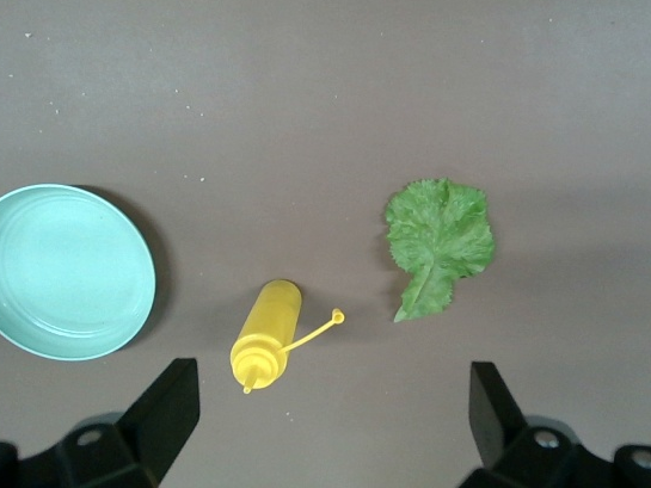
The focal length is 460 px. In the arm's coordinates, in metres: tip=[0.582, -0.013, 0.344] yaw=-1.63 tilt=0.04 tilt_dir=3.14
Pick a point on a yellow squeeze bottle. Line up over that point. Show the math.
Yellow squeeze bottle: pixel (264, 344)
Going straight down, the gripper lands at: (355, 207)
Offset right in the image: about -0.076 m
Offset up in the image: about -0.091 m
Image right, in the arm's axes = (cos(yaw), sin(yaw)) = (cos(-1.63), sin(-1.63)) = (-0.059, -0.998)
Image up, in the arm's axes = (-sin(yaw), cos(yaw)) = (0.998, -0.059)
Move = offset right * image right + offset up * image up = -0.076 * (-0.059, -0.998) + (-0.091) * (0.998, -0.059) = (-0.086, 0.081) m
Target = tip + move = (0.582, -0.013) + (-0.086, 0.081) = (0.496, 0.068) m
Distance to move = sqrt((-0.086)^2 + 0.081^2) = 0.118 m
Lined up before the move (within 0.02 m)? 0.118 >= 0.02, so no
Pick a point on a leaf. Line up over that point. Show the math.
Leaf: pixel (440, 232)
Going straight down, the gripper lands at: (355, 207)
Offset right in the image: about 0.091 m
Offset up in the image: about -0.027 m
Image right, in the arm's axes = (cos(yaw), sin(yaw)) = (cos(-1.63), sin(-1.63)) = (-0.059, -0.998)
Image up, in the arm's axes = (-sin(yaw), cos(yaw)) = (0.998, -0.059)
Move = offset right * image right + offset up * image up = 0.091 * (-0.059, -0.998) + (-0.027) * (0.998, -0.059) = (-0.032, -0.089) m
Target = tip + move = (0.582, -0.013) + (-0.032, -0.089) = (0.550, -0.102) m
Distance to move = sqrt((-0.032)^2 + (-0.089)^2) = 0.095 m
Lined up before the move (within 0.02 m)? 0.095 >= 0.02, so no
